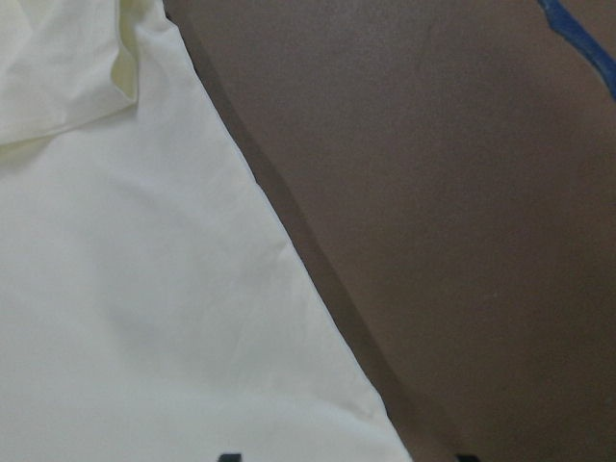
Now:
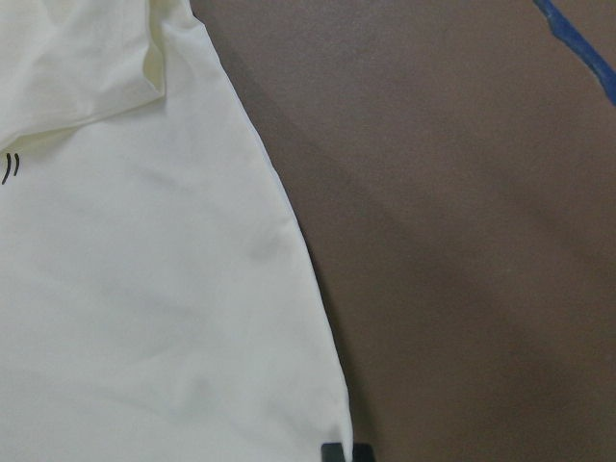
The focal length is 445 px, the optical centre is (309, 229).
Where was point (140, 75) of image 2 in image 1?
[108, 82]
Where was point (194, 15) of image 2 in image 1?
[168, 17]
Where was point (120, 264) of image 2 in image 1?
[89, 280]
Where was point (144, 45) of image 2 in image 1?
[114, 51]
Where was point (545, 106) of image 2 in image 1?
[540, 109]
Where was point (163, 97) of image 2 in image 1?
[134, 104]
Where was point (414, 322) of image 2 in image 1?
[390, 351]
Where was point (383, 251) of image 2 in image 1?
[358, 271]
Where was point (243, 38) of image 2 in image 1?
[218, 40]
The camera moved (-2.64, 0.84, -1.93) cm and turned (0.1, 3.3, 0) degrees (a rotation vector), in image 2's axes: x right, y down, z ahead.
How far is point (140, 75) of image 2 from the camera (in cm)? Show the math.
Same point in image 1: (108, 82)
Lens distortion: small
Without the rotation = (108, 82) rotated by (-0.1, -3.3, 0) degrees = (76, 79)
Shift in x = 76 − 140 = -64 px
Pixels from centre = 76 − 309 = -233 px
Depth = (focal length × move right − pixels from centre × move ahead) ÷ shift = (445 × (-2.64) − (-233) × (-1.93)) ÷ (-64) = (-1174.8 − 449.69) ÷ (-64) = -1624.49 ÷ (-64) = 25.4 cm
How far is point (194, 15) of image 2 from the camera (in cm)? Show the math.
Same point in image 1: (168, 17)
Lens distortion: small
Without the rotation = (168, 17) rotated by (-0.1, -3.3, 0) degrees = (139, 14)
Shift in x = 139 − 194 = -55 px
Pixels from centre = 139 − 309 = -170 px
Depth = (focal length × move right − pixels from centre × move ahead) ÷ shift = (445 × (-2.64) − (-170) × (-1.93)) ÷ (-55) = (-1174.8 − 328.1) ÷ (-55) = -1502.9 ÷ (-55) = 27.3 cm
